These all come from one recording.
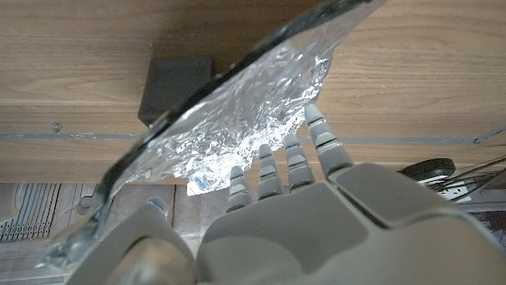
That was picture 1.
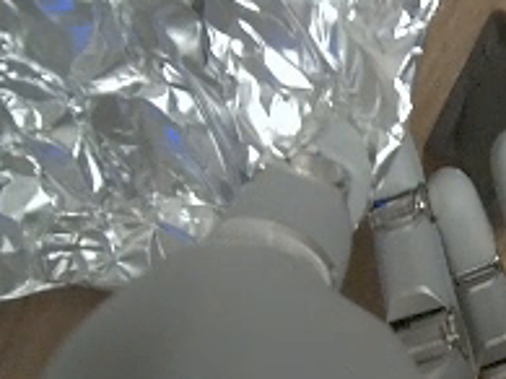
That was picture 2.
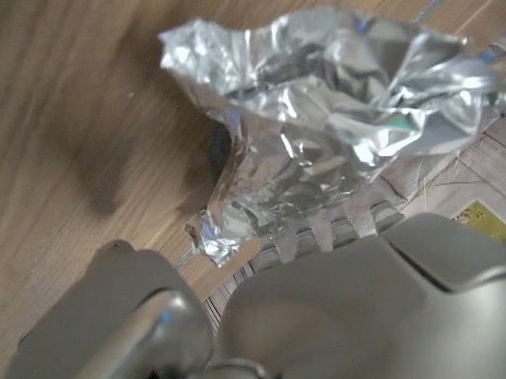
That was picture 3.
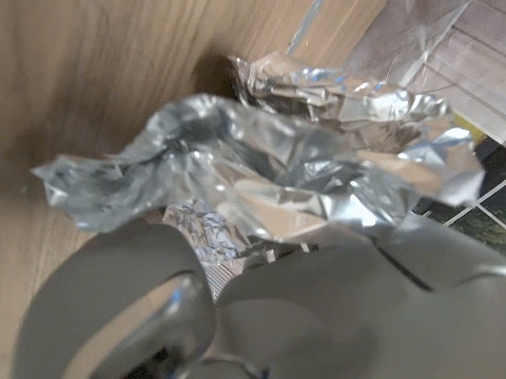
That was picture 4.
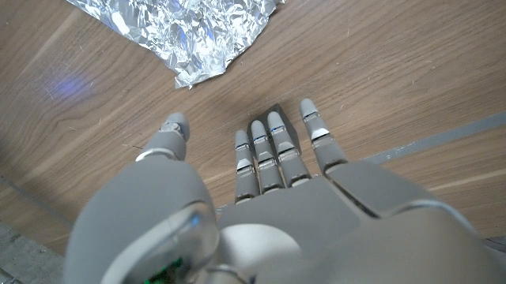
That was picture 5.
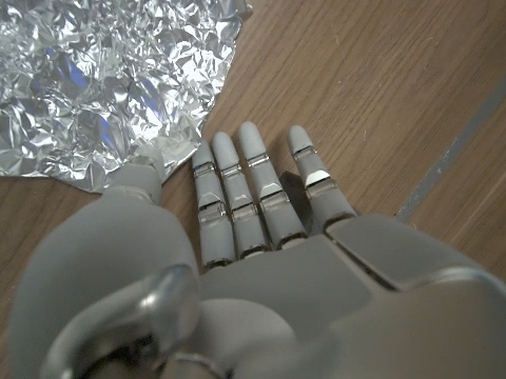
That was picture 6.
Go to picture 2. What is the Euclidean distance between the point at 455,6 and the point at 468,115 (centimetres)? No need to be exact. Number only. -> 4
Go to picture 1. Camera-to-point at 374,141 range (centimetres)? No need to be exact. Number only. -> 33
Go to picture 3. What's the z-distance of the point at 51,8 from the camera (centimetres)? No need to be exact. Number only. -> 8
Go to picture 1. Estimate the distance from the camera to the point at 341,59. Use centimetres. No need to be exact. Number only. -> 18
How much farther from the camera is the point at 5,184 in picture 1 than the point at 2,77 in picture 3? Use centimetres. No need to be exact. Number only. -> 40
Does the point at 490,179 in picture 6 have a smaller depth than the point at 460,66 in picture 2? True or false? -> False
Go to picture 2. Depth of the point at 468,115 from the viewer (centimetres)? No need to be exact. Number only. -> 20
